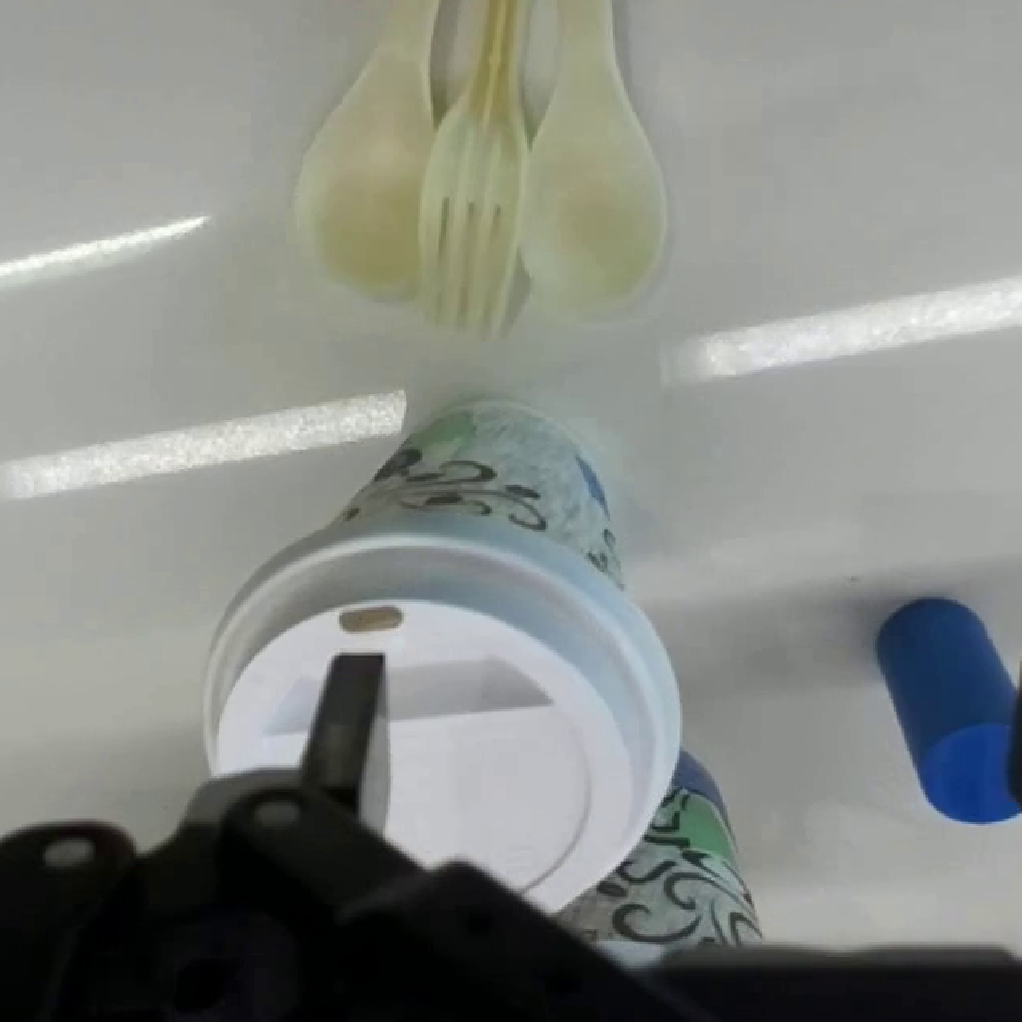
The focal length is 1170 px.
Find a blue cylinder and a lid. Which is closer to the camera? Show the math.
Blue cylinder: pixel (938, 658), depth ~ 29.8 cm
Lid: pixel (534, 695), depth ~ 19.8 cm
Comparison: 19.8 < 29.8
Answer: lid
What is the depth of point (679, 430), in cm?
31.0
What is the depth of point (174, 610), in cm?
35.1
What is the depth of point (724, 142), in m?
0.278
